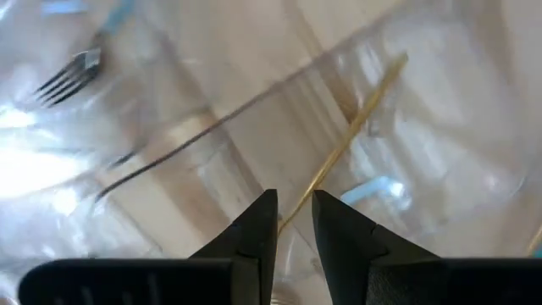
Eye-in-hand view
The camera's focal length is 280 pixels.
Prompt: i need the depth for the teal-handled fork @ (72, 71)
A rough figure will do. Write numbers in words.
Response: two hundred thirty-eight millimetres

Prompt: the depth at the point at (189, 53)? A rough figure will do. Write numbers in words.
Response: two hundred fifteen millimetres

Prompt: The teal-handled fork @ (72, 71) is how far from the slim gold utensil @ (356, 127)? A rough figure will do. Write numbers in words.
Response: two hundred forty-six millimetres

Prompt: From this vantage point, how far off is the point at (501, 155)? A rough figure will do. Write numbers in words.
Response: one hundred ninety-four millimetres

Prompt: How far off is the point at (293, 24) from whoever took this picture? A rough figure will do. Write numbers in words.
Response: one hundred ninety-five millimetres

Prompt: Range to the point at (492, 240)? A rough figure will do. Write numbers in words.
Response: two hundred twelve millimetres

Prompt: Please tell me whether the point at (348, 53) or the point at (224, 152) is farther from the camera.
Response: the point at (224, 152)

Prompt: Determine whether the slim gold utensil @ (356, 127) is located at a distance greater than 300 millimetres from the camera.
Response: no

